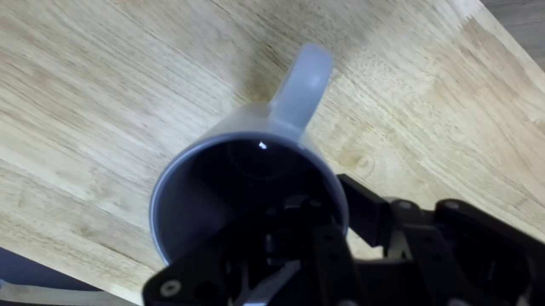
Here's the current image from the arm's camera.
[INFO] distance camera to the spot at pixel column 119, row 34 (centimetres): 27.3
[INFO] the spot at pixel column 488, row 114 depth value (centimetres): 31.9
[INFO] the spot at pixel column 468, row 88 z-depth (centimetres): 30.6
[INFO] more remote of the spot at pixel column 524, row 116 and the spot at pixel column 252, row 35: spot at pixel column 524, row 116
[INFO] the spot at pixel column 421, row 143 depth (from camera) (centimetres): 33.1
